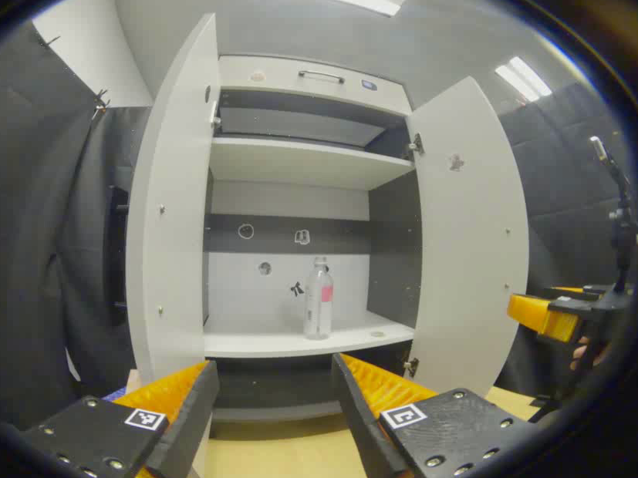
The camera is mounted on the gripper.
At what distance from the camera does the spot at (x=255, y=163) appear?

Somewhere near 529 mm.

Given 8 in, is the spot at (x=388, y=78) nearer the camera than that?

No.

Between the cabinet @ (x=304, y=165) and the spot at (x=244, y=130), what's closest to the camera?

The cabinet @ (x=304, y=165) is nearer the lens.

